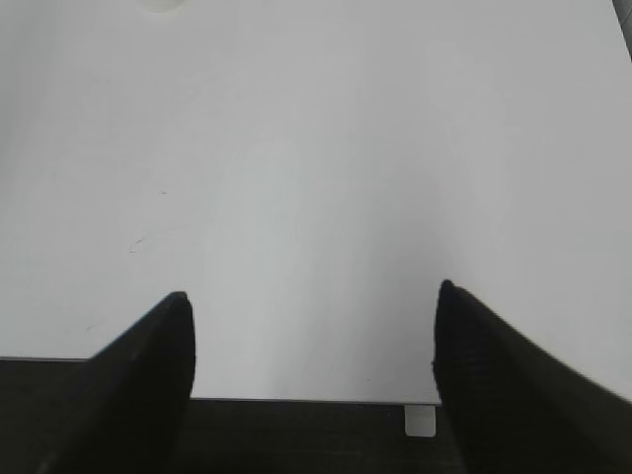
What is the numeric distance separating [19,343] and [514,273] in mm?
381

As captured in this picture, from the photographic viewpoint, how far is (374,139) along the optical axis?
1.430 feet

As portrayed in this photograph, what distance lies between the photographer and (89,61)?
0.482 m

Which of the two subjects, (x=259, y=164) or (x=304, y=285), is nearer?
(x=304, y=285)

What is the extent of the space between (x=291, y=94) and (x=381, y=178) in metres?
0.122

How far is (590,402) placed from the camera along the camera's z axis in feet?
0.237

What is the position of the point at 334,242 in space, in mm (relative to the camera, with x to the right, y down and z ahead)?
(13, 19, 395)

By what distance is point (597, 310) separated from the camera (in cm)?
36.5

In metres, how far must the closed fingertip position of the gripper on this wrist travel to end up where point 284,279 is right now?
0.263

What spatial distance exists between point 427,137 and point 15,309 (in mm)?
366

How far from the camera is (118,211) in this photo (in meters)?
0.412

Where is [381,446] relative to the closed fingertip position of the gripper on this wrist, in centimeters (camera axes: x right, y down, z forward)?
(4.4, 13.0, 21.3)

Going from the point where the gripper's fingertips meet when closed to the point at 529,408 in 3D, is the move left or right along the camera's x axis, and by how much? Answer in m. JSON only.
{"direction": "right", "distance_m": 0.033}

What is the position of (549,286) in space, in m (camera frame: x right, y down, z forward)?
(0.177, 0.052, 0.374)

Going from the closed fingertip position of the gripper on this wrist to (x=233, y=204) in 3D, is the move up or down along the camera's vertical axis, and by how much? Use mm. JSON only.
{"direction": "up", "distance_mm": 38}

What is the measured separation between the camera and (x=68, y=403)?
2.88 inches

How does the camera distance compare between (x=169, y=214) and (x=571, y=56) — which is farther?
(x=571, y=56)

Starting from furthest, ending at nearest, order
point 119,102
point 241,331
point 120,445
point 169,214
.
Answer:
1. point 119,102
2. point 169,214
3. point 241,331
4. point 120,445

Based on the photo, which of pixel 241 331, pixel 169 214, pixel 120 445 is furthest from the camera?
pixel 169 214

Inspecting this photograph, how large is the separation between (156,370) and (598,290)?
36.9cm

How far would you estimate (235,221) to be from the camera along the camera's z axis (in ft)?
1.330

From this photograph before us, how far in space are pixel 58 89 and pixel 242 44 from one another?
0.593 ft

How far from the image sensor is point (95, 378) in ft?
0.263

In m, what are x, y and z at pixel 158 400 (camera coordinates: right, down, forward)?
(-0.031, 0.036, 0.096)

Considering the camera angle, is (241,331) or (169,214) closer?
(241,331)

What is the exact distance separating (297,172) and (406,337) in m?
0.166

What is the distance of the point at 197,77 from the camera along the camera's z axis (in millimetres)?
471
